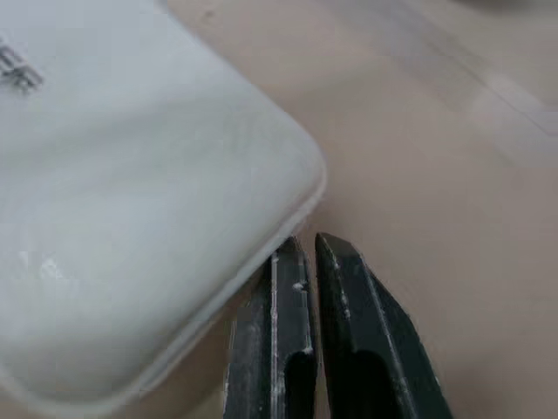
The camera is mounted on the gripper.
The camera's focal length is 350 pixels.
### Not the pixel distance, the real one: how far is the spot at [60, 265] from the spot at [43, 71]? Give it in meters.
Just about 0.063 meters.

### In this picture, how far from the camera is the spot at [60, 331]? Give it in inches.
About 2.6 inches.

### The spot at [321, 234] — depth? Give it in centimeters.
7.8 centimeters.

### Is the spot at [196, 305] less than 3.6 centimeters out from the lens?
No

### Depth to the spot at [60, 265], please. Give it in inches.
Somewhere near 2.8 inches.

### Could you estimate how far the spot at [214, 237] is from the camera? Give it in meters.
The spot at [214, 237] sits about 0.075 meters away.

